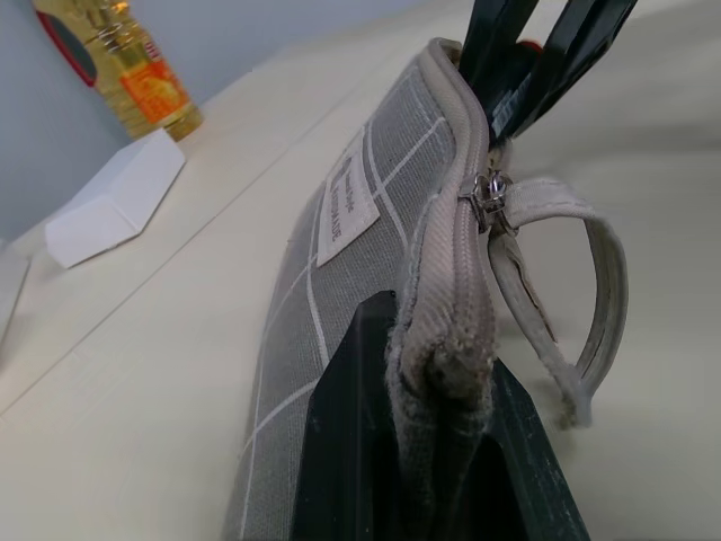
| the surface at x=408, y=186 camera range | 12.1 centimeters |
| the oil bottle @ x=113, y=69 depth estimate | 53.8 centimeters |
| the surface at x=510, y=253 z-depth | 9.6 centimeters |
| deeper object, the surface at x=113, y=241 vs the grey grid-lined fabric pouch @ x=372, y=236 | the surface at x=113, y=241 |
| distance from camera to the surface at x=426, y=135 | 12.0 centimeters |
